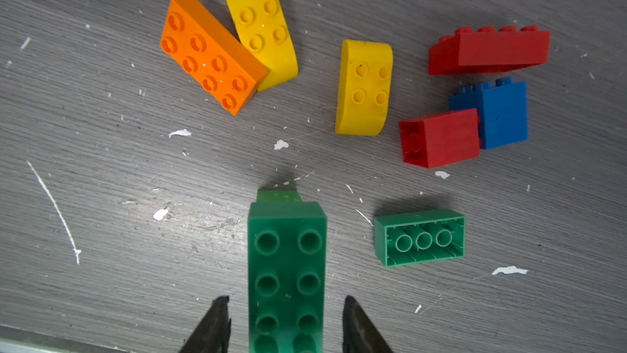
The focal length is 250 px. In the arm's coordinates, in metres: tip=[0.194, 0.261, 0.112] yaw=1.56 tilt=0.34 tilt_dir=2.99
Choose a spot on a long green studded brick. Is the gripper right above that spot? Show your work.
Long green studded brick: at (286, 250)
Going straight down, the gripper lands at: (291, 308)
Offset right in the picture ≈ -0.002 m
Offset up in the picture ≈ 0.025 m
Picture right, in the arm's axes = (cos(yaw), sin(yaw)) = (cos(1.56), sin(1.56)) = (0.011, 1.000)
Picture up, in the arm's axes = (-sin(yaw), cos(yaw)) = (-1.000, 0.011)
Move = offset right × picture right + offset up × picture up = -0.002 × (0.011, 1.000) + 0.025 × (-1.000, 0.011) = (-0.025, -0.002) m
Target = tip + move = (0.194, 0.261) + (-0.025, -0.002) = (0.169, 0.259) m
Length of the move = √((-0.025)² + (-0.002)²) = 0.025 m
Lined up (within 0.02 m)? 0.025 ≥ 0.02, so no
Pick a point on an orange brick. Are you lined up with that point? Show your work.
Orange brick: at (210, 56)
Going straight down, the gripper lands at: (291, 308)
Offset right in the picture ≈ -0.047 m
Offset up in the picture ≈ 0.106 m
Picture right, in the arm's axes = (cos(yaw), sin(yaw)) = (cos(1.56), sin(1.56)) = (0.011, 1.000)
Picture up, in the arm's axes = (-sin(yaw), cos(yaw)) = (-1.000, 0.011)
Move = offset right × picture right + offset up × picture up = -0.047 × (0.011, 1.000) + 0.106 × (-1.000, 0.011) = (-0.107, -0.046) m
Target = tip + move = (0.194, 0.261) + (-0.107, -0.046) = (0.087, 0.215) m
Length of the move = √((-0.107)² + (-0.046)²) = 0.116 m
Lined up (within 0.02 m)? 0.116 ≥ 0.02, so no
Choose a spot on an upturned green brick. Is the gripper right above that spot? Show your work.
Upturned green brick: at (420, 237)
Going straight down, the gripper lands at: (291, 308)
Offset right in the picture ≈ 0.106 m
Offset up in the picture ≈ -0.011 m, ignoring height (the point only appears above the landing spot because of the viewpoint)
Picture right, in the arm's axes = (cos(yaw), sin(yaw)) = (cos(1.56), sin(1.56)) = (0.011, 1.000)
Picture up, in the arm's axes = (-sin(yaw), cos(yaw)) = (-1.000, 0.011)
Move = offset right × picture right + offset up × picture up = 0.106 × (0.011, 1.000) + (-0.011) × (-1.000, 0.011) = (0.012, 0.106) m
Target = tip + move = (0.194, 0.261) + (0.012, 0.106) = (0.206, 0.367) m
Length of the move = √(0.012² + 0.106²) = 0.107 m
Lined up (within 0.02 m)? 0.107 ≥ 0.02, so no
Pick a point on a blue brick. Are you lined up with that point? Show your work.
Blue brick: at (498, 116)
Going straight down, the gripper lands at: (291, 308)
Offset right in the picture ≈ 0.142 m
Offset up in the picture ≈ 0.076 m
Picture right, in the arm's axes = (cos(yaw), sin(yaw)) = (cos(1.56), sin(1.56)) = (0.011, 1.000)
Picture up, in the arm's axes = (-sin(yaw), cos(yaw)) = (-1.000, 0.011)
Move = offset right × picture right + offset up × picture up = 0.142 × (0.011, 1.000) + 0.076 × (-1.000, 0.011) = (-0.074, 0.143) m
Target = tip + move = (0.194, 0.261) + (-0.074, 0.143) = (0.120, 0.404) m
Length of the move = √((-0.074)² + 0.143²) = 0.161 m
Lined up (within 0.02 m)? 0.161 ≥ 0.02, so no
